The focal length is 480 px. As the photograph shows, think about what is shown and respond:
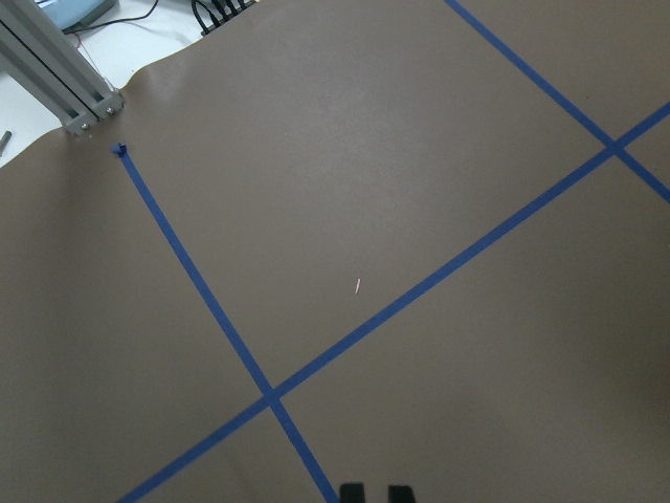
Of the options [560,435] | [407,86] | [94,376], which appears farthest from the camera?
[407,86]

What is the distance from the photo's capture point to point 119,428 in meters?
0.437

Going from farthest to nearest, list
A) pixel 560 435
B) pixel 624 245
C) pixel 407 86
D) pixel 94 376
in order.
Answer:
pixel 407 86, pixel 94 376, pixel 624 245, pixel 560 435

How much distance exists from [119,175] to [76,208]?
0.057 m

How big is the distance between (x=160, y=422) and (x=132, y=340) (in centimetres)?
8.4

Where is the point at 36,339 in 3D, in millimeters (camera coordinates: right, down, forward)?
(-298, 88, 480)

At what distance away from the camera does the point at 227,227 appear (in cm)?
48.9

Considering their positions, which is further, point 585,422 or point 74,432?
point 74,432

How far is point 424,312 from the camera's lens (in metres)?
0.430

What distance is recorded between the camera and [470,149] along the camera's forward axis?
1.565 ft

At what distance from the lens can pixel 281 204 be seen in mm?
489

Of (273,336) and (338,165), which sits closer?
(273,336)

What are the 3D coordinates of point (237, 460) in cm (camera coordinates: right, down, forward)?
(-8.4, 17.9, 41.2)

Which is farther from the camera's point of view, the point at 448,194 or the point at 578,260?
the point at 448,194

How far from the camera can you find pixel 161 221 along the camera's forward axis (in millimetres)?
503

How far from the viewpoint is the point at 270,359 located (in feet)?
1.434

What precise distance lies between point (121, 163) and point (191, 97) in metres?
0.107

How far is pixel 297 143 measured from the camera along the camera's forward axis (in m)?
0.510

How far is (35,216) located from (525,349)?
0.518 m

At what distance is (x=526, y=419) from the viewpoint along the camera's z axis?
38.9 centimetres

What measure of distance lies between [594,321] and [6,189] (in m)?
0.621

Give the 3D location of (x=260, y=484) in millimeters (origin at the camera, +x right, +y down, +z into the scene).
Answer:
(-63, 195, 403)

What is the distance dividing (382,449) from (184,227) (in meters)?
0.286
